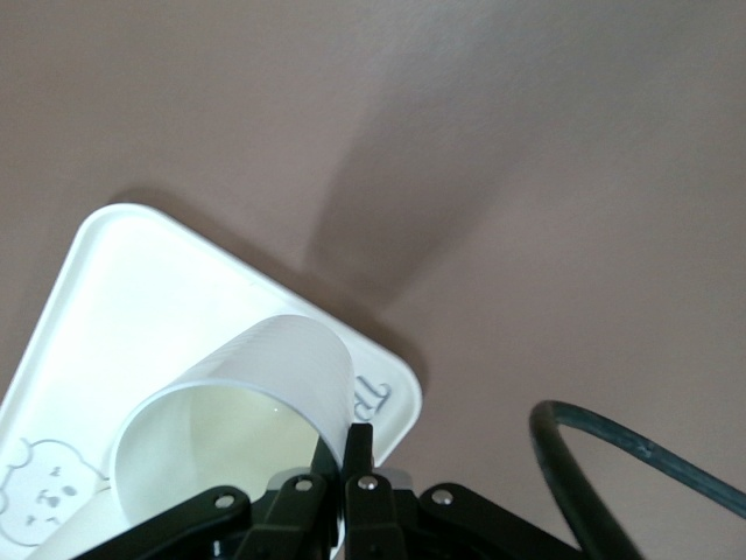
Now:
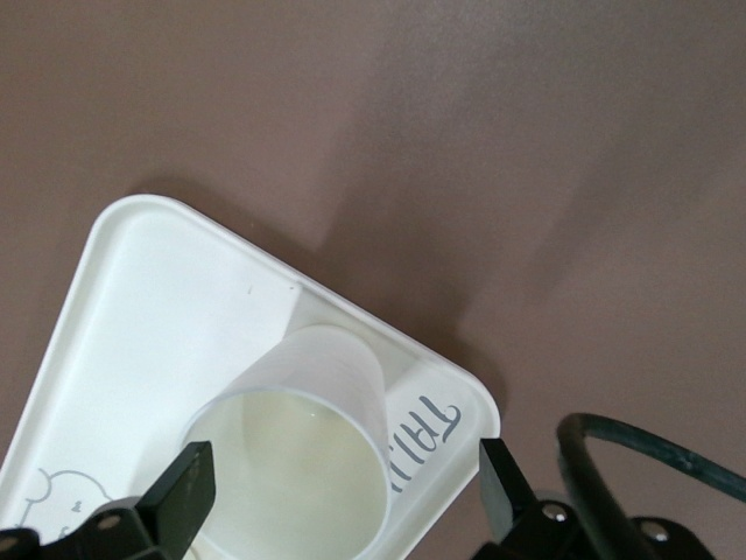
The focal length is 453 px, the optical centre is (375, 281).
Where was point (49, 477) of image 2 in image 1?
[30, 446]
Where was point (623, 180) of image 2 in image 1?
[519, 208]
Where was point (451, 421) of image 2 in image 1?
[383, 397]
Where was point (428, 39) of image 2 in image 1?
[367, 88]
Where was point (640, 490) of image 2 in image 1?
[533, 452]
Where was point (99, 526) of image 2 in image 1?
on the gripper
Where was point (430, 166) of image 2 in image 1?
[368, 190]
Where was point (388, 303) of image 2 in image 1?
[333, 300]
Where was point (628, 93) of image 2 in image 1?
[523, 141]
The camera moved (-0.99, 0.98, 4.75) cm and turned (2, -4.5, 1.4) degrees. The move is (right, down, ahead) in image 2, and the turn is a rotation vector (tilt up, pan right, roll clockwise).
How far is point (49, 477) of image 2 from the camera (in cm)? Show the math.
Same point in image 1: (30, 446)
Lens distortion: small
Without the rotation = (30, 446) rotated by (-2, 4.5, -1.4) degrees = (83, 462)
Parallax in x = 83 - 49 = 34 px
Pixels from centre = 83 - 375 = -292 px
Depth = (focal length * move right - pixels from centre * move ahead) / parallax = (453 * (-0.99) - (-292) * 4.75) / 34 = (-448.47 - (-1387)) / 34 = 938.53 / 34 = 27.6 cm
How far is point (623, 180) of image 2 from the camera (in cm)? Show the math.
Same point in image 1: (519, 208)
Lens distortion: small
Without the rotation = (519, 208) rotated by (-2, 4.5, -1.4) degrees = (557, 218)
Parallax in x = 557 - 623 = -66 px
Pixels from centre = 557 - 375 = 182 px
Depth = (focal length * move right - pixels from centre * move ahead) / parallax = (453 * (-0.99) - 182 * 4.75) / (-66) = (-448.47 - 864.5) / (-66) = -1312.97 / (-66) = 19.9 cm
